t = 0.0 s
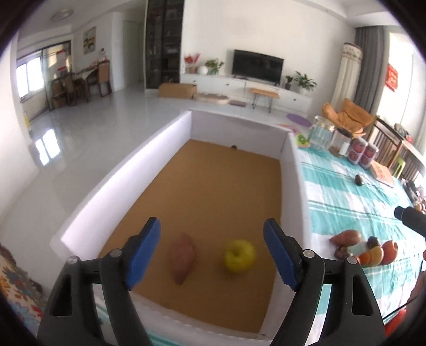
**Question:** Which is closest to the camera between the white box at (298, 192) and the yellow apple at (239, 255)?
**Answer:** yellow apple

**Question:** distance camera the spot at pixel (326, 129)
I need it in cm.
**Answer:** 49.1

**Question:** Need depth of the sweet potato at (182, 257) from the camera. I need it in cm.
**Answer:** 20.6

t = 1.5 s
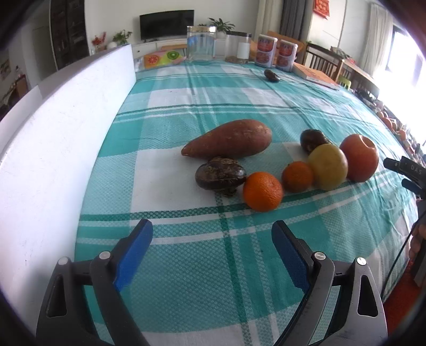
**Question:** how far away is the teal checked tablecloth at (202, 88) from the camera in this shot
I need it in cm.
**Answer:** 28.7

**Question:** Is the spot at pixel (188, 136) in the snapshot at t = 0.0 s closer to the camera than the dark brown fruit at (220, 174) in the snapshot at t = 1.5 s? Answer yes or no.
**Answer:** no

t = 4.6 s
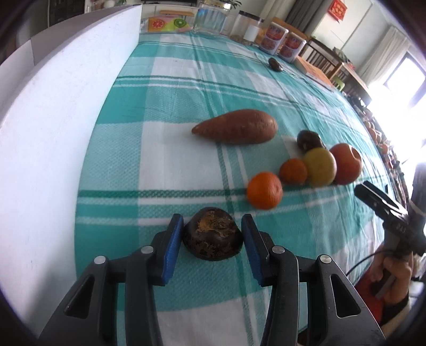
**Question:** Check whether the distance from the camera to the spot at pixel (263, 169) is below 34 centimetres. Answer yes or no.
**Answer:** yes

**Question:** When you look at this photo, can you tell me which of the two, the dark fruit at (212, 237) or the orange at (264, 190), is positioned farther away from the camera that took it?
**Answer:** orange

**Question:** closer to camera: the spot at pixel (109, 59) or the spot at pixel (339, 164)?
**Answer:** spot at pixel (109, 59)

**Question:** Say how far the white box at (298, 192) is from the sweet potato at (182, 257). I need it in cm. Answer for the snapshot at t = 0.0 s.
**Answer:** 20.9

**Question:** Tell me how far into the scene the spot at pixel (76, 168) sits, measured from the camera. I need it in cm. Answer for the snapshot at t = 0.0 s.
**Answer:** 122.5

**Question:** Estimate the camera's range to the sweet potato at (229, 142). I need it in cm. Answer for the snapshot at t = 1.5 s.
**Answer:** 14.9

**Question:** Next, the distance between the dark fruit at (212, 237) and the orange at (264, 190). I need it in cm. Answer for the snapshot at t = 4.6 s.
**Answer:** 6.5

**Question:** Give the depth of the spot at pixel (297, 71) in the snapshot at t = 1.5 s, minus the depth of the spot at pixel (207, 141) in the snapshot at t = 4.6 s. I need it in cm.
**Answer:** 28.8

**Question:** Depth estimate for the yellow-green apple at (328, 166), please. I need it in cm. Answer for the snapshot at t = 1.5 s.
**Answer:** 12.8

